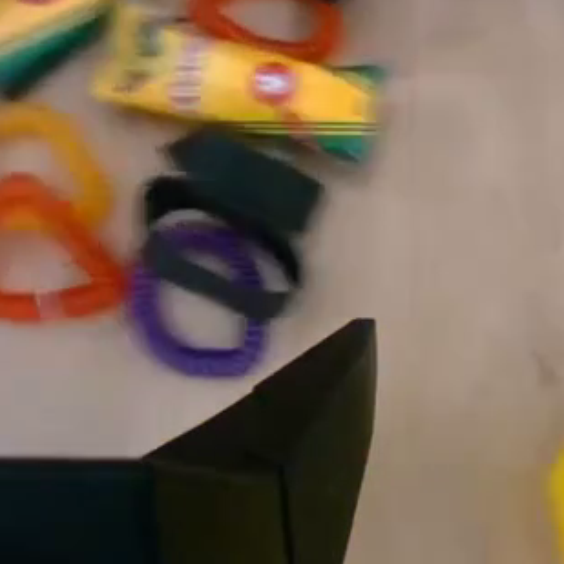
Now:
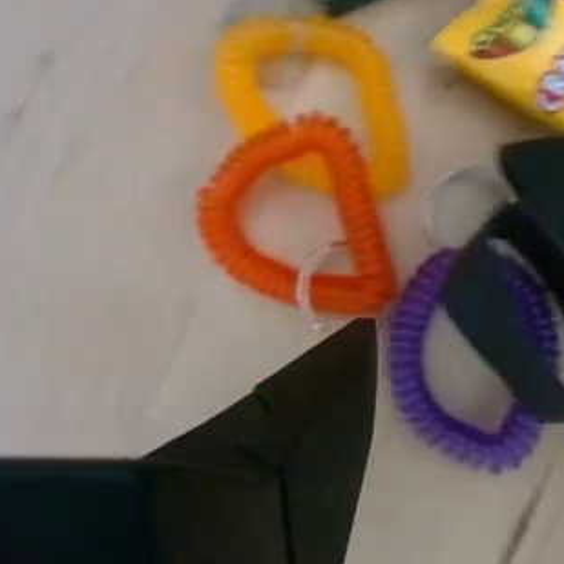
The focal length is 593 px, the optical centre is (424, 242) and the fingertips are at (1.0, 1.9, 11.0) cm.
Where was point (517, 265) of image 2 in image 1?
[208, 223]
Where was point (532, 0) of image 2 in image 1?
[144, 39]
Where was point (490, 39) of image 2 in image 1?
[128, 75]
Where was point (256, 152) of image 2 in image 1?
out of view
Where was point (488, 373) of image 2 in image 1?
[224, 309]
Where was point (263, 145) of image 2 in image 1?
out of view
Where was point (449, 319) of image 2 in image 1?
[174, 285]
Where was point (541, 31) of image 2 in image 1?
[157, 58]
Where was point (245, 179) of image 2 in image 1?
out of view
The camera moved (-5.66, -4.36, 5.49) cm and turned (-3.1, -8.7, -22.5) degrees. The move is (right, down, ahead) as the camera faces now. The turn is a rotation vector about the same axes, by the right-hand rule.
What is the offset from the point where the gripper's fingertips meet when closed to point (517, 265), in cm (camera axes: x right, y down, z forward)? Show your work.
Match in image 1: (208, 223)
Lens distortion: small
Without the rotation = (208, 223) rotated by (3.1, 8.7, 22.5) degrees = (331, 131)
Shift in x = 331 - 517 = -186 px
Pixels from centre = 331 - 424 = -93 px
Depth = (focal length · move right - pixels from centre · move ahead) / shift = (593 · (-5.66) - (-93) · 5.49) / (-186) = (-3356.38 - (-510.57)) / (-186) = -2845.81 / (-186) = 15.3 cm
Right of the camera = (x - centre x) · depth / focal length = (517 - 424) · 15.3 / 593 = 2.4 cm
Down from the camera = (y - centre y) · depth / focal length = (265 - 242) · 15.3 / 593 = 0.6 cm
Offset = (right, down, depth) - fingertips = (2.4, 0.6, 15.3) - (1.0, 1.9, 11.0) = (1.4, -1.3, 4.3) cm
Would closing now pinch that exact spot? no
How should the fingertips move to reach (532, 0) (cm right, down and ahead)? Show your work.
Match in image 1: (144, 39)
Lens distortion: small
Without the rotation = (144, 39) rotated by (3.1, 8.7, 22.5) degrees = (341, -60)
Shift in x = 341 - 532 = -191 px
Pixels from centre = 341 - 424 = -83 px
Depth = (focal length · move right - pixels from centre · move ahead) / shift = (593 · (-5.66) - (-83) · 5.49) / (-191) = (-3356.38 - (-455.67)) / (-191) = -2900.71 / (-191) = 15.2 cm
Right of the camera = (x - centre x) · depth / focal length = (532 - 424) · 15.2 / 593 = 2.8 cm
Down from the camera = (y - centre y) · depth / focal length = (0 - 242) · 15.2 / 593 = -6.2 cm
Offset = (right, down, depth) - fingertips = (2.8, -6.2, 15.2) - (1.0, 1.9, 11.0) = (1.8, -8.1, 4.2) cm
Would closing now pinch that exact spot? no
